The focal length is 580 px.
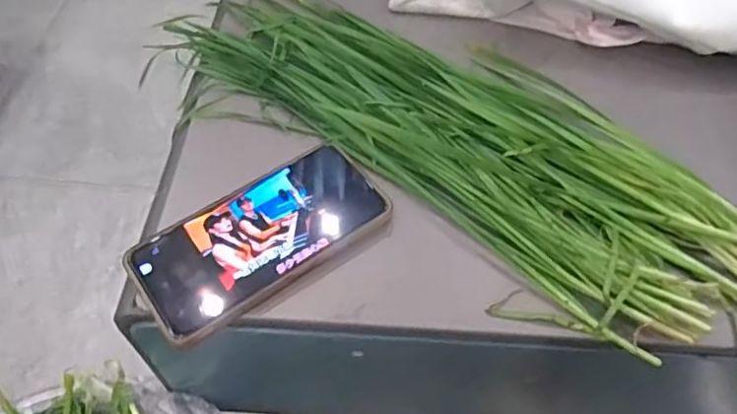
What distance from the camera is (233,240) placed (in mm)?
374

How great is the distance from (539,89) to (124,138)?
772 millimetres

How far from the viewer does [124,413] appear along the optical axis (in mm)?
467

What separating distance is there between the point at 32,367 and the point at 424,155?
25.04 inches

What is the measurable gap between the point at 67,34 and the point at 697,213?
116.2 cm

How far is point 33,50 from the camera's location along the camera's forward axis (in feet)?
3.611

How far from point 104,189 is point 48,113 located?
0.206 metres

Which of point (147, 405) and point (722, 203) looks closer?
point (722, 203)

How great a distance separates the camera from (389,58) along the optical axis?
1.552 feet

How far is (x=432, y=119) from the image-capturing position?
43.3 centimetres

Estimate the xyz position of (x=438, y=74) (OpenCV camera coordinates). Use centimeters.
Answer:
(5.7, -10.7, 46.4)

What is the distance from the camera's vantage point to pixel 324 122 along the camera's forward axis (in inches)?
17.33

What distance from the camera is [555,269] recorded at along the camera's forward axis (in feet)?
1.208

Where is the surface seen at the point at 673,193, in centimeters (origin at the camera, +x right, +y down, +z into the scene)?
(20.5, -0.9, 38.7)

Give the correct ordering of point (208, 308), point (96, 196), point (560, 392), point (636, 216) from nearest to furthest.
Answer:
1. point (208, 308)
2. point (636, 216)
3. point (560, 392)
4. point (96, 196)

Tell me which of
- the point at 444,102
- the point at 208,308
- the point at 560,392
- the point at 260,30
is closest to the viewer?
the point at 208,308

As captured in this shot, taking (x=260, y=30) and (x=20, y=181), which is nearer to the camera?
(x=260, y=30)

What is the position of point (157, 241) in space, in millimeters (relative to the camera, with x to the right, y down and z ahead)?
(-137, 22, 373)

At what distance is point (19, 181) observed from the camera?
3.031 ft

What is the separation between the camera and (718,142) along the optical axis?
0.460 m

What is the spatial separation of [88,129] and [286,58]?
673mm

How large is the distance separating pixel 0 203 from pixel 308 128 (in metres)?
0.701

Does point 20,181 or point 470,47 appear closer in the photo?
point 470,47
